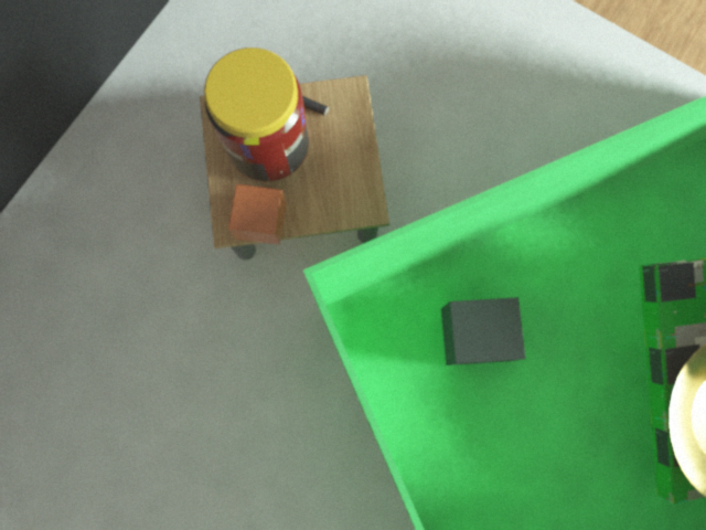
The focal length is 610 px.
(1) Work out how far point (663, 361) is from the camera's viewpoint. I need it in centimeters. Just the number.
Solution: 59.5
(2) Am I right that the box at (482, 331) is closer to the camera than the jar at (257, 113), or not? Write 1 for yes and 0 for no.
Solution: 0
(3) Distance of the block at (257, 214) from camera < 100 cm? Write 1 for yes and 0 for no.
Solution: 1
(4) Of point (579, 529) and point (268, 150), which one is farther from the camera?
Solution: point (579, 529)
(5) Find the distance between point (651, 447) and the camera. I need it in centimeters. Just the number.
Solution: 67.8
